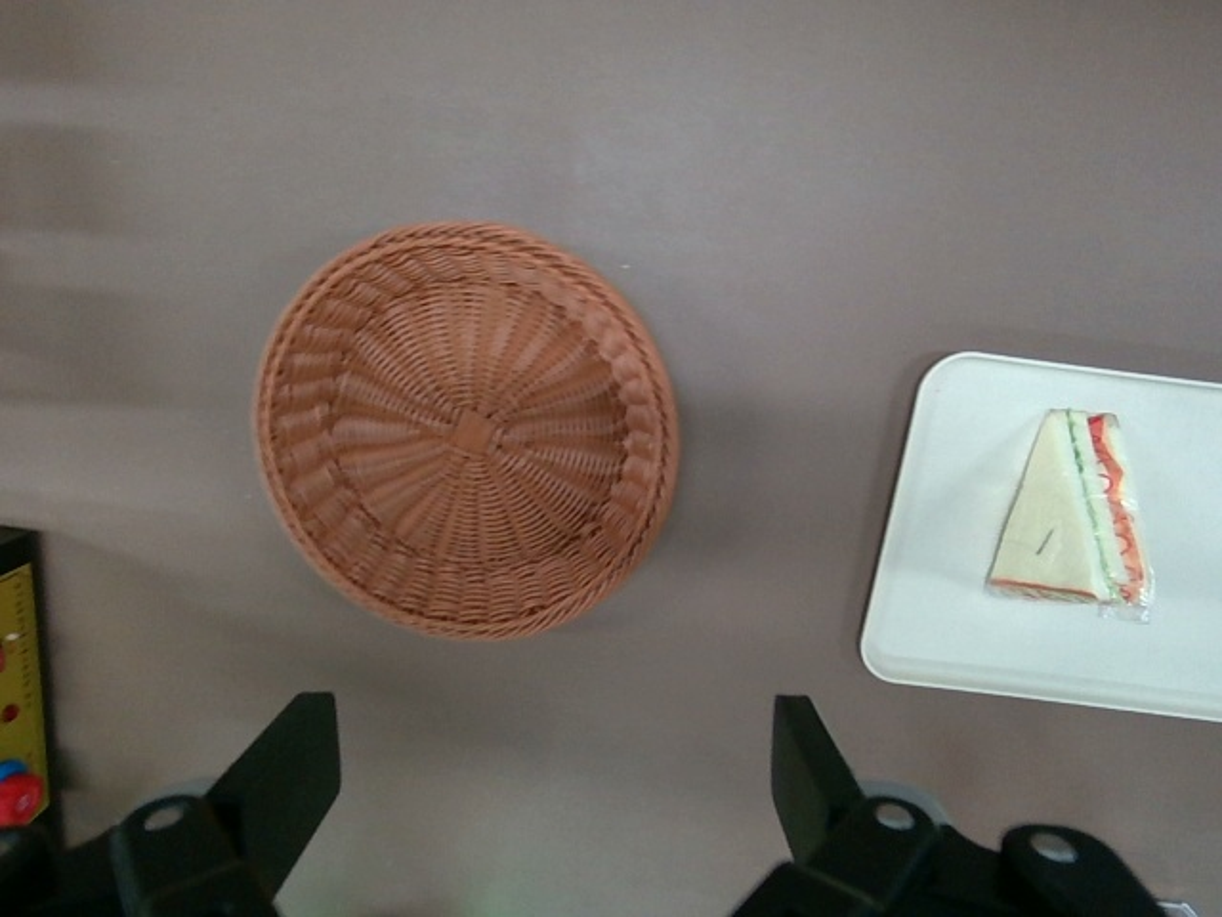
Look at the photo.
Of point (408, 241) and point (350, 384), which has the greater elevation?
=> It's point (408, 241).
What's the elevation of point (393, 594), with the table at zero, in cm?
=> Its height is 4.5 cm.
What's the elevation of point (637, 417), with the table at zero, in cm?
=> Its height is 3.6 cm.
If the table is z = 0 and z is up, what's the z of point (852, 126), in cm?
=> Its height is 0.0 cm.
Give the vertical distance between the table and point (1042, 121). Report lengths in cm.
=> It's 0.0 cm up.
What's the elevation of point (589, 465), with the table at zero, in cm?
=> Its height is 1.6 cm.
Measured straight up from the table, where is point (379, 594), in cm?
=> It's 5.0 cm up.
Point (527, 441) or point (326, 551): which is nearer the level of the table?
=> It's point (527, 441).
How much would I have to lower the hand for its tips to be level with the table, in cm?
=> The tips are 40.1 cm up.
